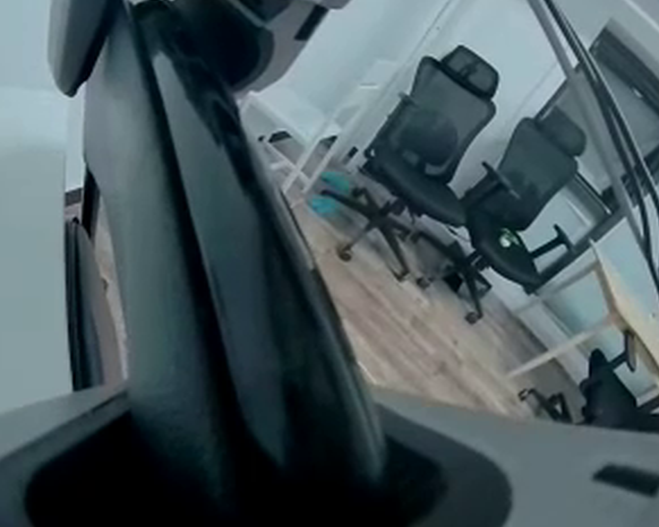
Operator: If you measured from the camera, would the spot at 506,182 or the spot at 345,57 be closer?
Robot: That would be the spot at 506,182.
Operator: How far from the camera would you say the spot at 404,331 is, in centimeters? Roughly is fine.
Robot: The camera is 172 cm from the spot at 404,331.
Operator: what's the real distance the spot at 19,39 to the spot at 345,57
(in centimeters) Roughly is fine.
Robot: Close to 191 cm.
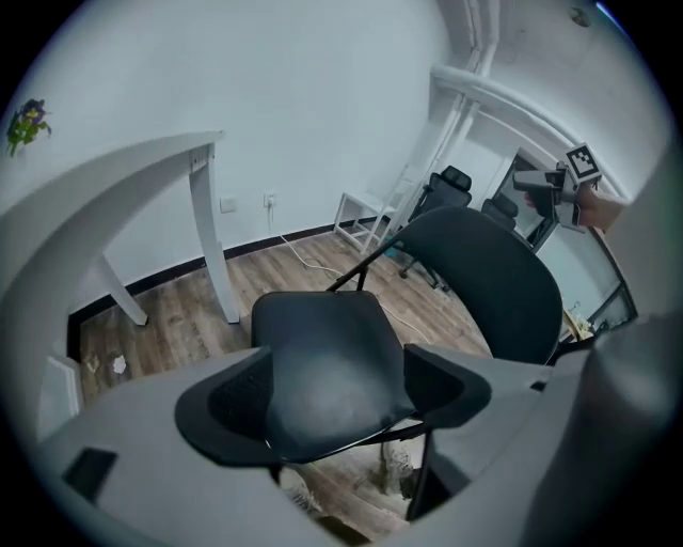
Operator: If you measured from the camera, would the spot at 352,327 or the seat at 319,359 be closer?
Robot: That would be the seat at 319,359.
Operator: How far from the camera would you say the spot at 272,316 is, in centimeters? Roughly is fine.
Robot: The camera is 36 cm from the spot at 272,316.
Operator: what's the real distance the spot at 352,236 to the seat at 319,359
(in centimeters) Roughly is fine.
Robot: Close to 130 cm.
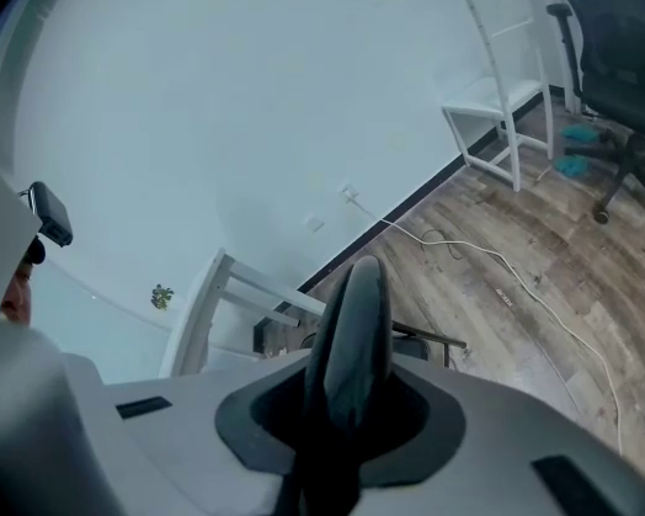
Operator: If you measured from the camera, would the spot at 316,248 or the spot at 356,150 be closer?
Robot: That would be the spot at 356,150.
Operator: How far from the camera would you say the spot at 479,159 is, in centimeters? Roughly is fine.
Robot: The camera is 77 cm from the spot at 479,159.
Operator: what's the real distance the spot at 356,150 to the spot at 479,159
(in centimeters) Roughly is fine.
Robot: Close to 75 cm.
